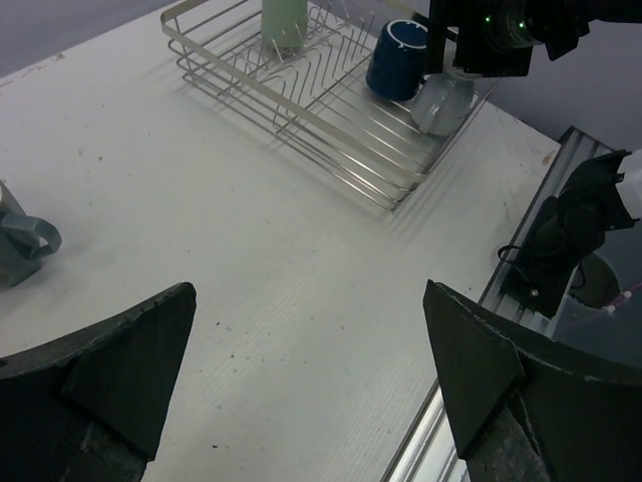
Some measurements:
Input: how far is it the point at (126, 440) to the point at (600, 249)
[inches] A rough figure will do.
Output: roughly 25 inches
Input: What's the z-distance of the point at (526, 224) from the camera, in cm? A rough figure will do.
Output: roughly 56 centimeters
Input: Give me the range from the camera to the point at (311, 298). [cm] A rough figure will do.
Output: roughly 45 centimeters
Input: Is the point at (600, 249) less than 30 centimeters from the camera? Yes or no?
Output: no
